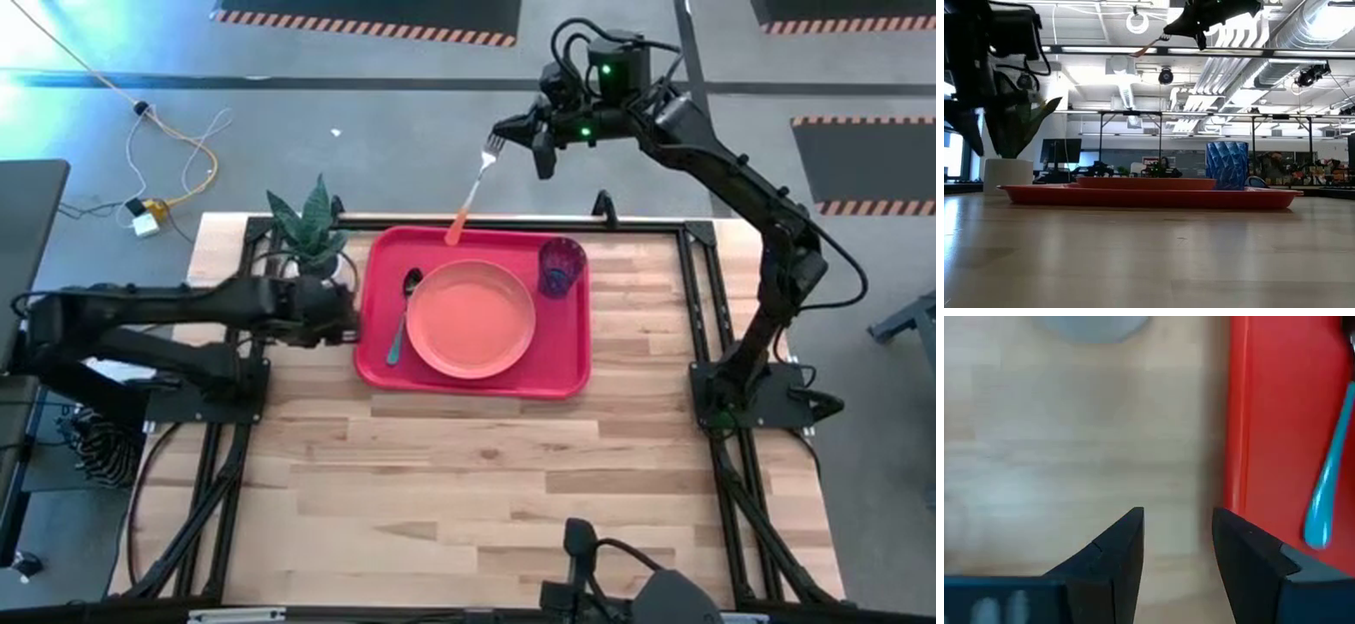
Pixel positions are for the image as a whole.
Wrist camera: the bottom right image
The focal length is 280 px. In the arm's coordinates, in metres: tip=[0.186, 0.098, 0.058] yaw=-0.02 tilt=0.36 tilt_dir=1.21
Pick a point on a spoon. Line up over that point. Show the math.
Spoon: at (1333, 462)
Where the gripper would land: (1157, 500)
Error right in the picture ≈ 0.124 m
Error up in the picture ≈ 0.025 m
Picture right, in the arm's axes = (cos(yaw), sin(yaw)) = (cos(-0.02), sin(-0.02)) = (1.000, -0.020)
Picture up, in the arm's axes = (-sin(yaw), cos(yaw)) = (0.020, 1.000)
Move = error right · picture right + error up · picture up = 0.124 · (1.000, -0.020) + 0.025 · (0.020, 1.000) = (0.124, 0.023) m
New position = tip + move = (0.186, 0.098) + (0.124, 0.023) = (0.310, 0.121) m
Distance to move = √(0.124² + 0.023²) = 0.126 m
Lined up before moving (within 0.02 m)? 0.126 ≥ 0.02, so no
